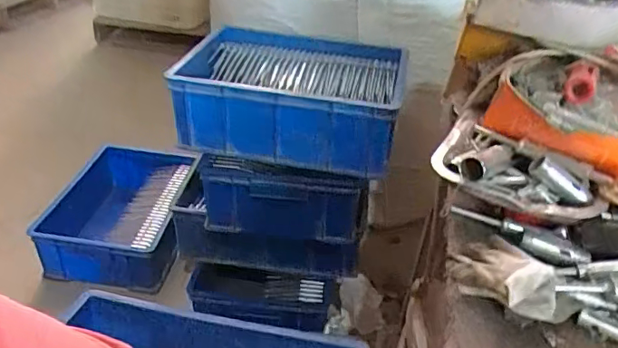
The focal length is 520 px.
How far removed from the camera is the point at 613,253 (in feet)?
1.695

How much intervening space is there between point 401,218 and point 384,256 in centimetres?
14.3

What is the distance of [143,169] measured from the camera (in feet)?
4.793

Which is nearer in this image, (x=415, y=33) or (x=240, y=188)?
(x=240, y=188)

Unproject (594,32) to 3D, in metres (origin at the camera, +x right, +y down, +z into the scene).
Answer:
(0.350, -0.174, 0.632)

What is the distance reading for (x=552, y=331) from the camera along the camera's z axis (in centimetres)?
47.0

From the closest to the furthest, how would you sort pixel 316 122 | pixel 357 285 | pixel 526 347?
pixel 526 347 < pixel 316 122 < pixel 357 285

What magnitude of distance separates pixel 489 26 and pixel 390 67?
1.180ft

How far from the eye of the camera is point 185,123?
91.4cm

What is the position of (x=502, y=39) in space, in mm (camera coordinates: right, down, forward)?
(256, -178, 684)

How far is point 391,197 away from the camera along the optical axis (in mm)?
1403

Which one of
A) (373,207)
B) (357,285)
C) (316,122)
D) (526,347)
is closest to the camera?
(526,347)

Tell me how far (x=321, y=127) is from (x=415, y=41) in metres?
0.453

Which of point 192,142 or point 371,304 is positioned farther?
point 371,304

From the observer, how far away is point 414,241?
147.7cm

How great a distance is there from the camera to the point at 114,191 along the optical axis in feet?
4.825

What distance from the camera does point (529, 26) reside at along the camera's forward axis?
683 millimetres

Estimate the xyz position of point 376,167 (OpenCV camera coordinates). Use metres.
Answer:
(0.118, -0.012, 0.900)

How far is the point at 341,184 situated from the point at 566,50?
40.9 cm

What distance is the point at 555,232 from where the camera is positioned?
57.6 centimetres

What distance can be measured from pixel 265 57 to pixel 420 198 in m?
0.596

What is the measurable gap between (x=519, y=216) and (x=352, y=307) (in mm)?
609
